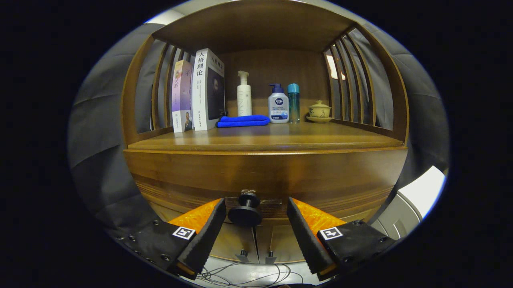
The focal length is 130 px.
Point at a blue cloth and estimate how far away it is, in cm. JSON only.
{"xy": [255, 120], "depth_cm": 32.8}
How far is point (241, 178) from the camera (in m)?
0.156
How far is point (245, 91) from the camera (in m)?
0.350
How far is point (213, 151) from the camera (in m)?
0.153
